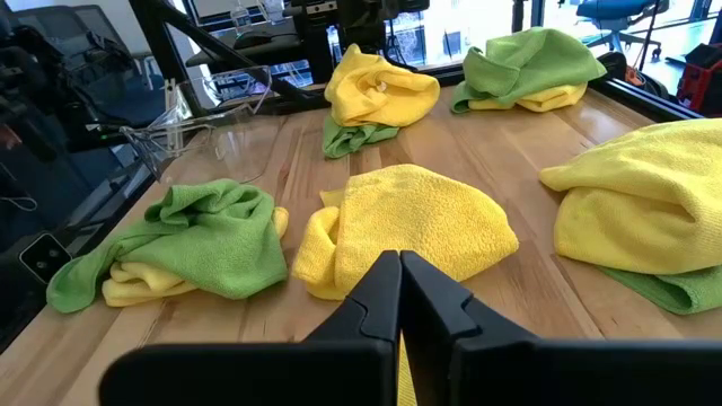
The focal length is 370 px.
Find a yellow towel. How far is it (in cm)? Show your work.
Location: (377, 94)
Edge pixels: (332, 78), (422, 116)
Span in pixels = √((422 - 332)² + (116 - 78)²) = 98 px
Actual span ≈ 15.6 cm
Depth = focal length × actual span / span in pixels = 370 × 15.6 / 98 = 58.9 cm
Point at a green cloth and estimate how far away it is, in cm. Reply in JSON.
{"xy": [537, 60], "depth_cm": 56.4}
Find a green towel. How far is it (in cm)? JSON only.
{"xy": [344, 139], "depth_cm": 54.7}
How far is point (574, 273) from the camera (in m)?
0.297
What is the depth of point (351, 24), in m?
0.508
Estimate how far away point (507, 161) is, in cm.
45.6
